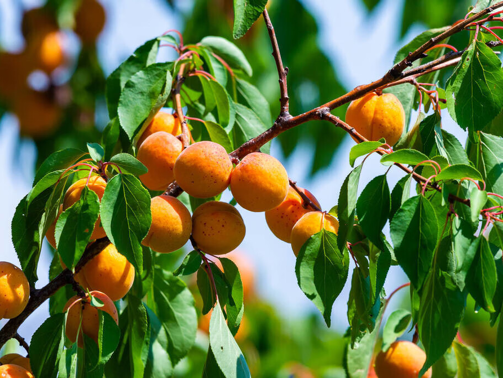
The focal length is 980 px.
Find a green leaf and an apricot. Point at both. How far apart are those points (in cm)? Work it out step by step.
Green leaf: pixel (126, 216), depth ≈ 69.6 cm
Apricot: pixel (77, 194), depth ≈ 75.0 cm
Gap across the image ≈ 4.6 cm
Depth gap = 75.0 - 69.6 = 5.4 cm
Distance = √(gap across the image² + depth gap²) = √(4.6² + 5.4²) = 7.1 cm
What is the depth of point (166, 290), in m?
0.900
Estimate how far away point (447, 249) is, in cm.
67.9
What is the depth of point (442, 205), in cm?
66.5
